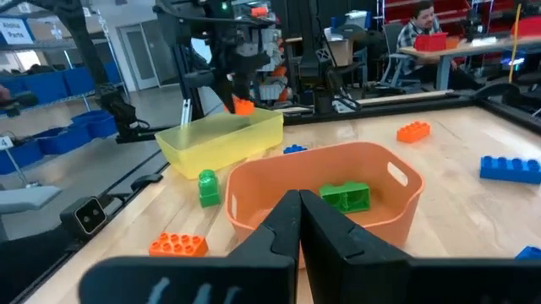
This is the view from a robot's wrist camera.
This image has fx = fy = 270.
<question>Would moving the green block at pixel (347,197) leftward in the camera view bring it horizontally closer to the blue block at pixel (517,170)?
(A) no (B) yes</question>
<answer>(A) no</answer>
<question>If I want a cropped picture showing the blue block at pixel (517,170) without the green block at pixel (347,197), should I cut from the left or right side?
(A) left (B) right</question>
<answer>(A) left</answer>
